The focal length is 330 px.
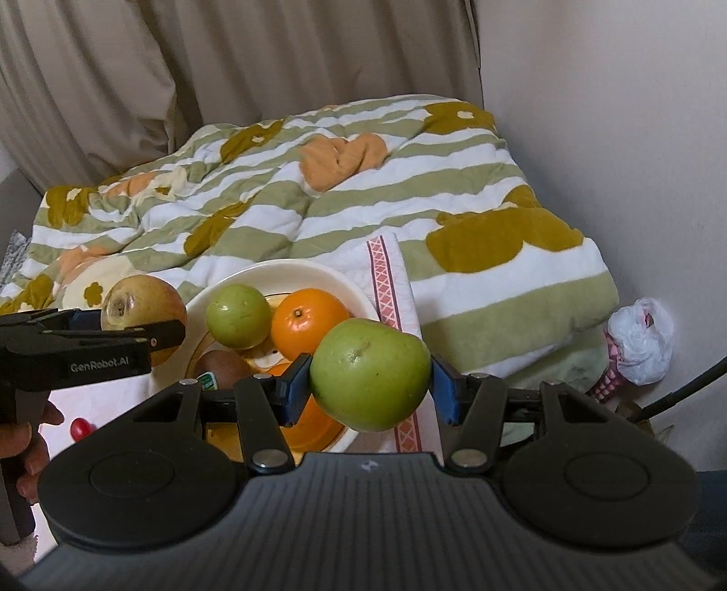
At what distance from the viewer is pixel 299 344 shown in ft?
0.744

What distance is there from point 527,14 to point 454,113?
0.377 m

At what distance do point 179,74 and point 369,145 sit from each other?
86.2 centimetres

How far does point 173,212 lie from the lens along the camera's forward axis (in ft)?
2.554

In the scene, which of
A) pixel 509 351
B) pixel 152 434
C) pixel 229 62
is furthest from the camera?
pixel 229 62

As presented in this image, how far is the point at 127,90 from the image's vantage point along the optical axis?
2.877ft

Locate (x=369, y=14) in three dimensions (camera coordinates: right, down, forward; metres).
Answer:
(0.007, -0.941, 0.934)

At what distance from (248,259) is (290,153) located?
41.2 cm

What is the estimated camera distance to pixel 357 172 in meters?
0.772

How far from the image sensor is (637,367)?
1.466 ft

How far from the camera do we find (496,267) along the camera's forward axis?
0.409 metres

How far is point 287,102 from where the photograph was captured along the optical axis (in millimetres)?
1188

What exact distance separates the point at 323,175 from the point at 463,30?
30.03 inches

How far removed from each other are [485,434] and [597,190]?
748mm

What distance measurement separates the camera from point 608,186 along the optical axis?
551 millimetres

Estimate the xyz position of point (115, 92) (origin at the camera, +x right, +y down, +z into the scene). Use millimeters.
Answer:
(-958, -711, 870)

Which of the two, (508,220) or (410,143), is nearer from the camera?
(508,220)

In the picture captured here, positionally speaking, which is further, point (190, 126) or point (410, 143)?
point (190, 126)

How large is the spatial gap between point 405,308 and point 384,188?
48.6 cm

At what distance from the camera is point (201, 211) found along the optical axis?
0.806 m

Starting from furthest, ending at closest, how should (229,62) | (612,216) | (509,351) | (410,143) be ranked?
(229,62), (410,143), (612,216), (509,351)

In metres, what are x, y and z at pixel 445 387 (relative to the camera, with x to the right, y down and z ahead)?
(0.026, 0.036, 0.108)
